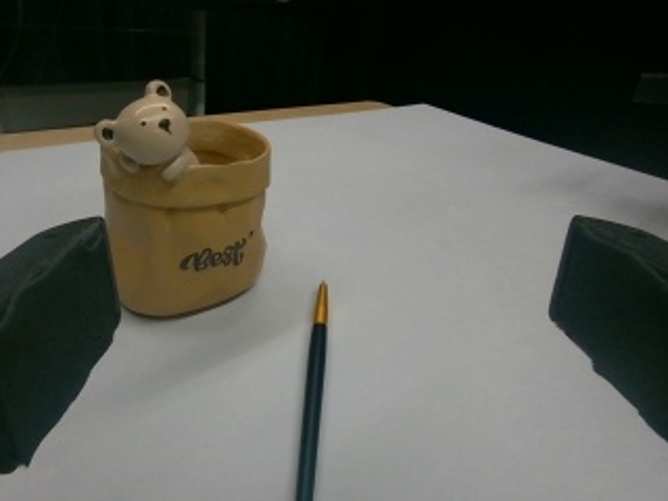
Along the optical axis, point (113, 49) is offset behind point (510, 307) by 148.9cm.
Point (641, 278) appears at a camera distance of 7.4cm.
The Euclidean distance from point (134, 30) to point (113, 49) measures 11.3cm.
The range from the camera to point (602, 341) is 8.1cm.
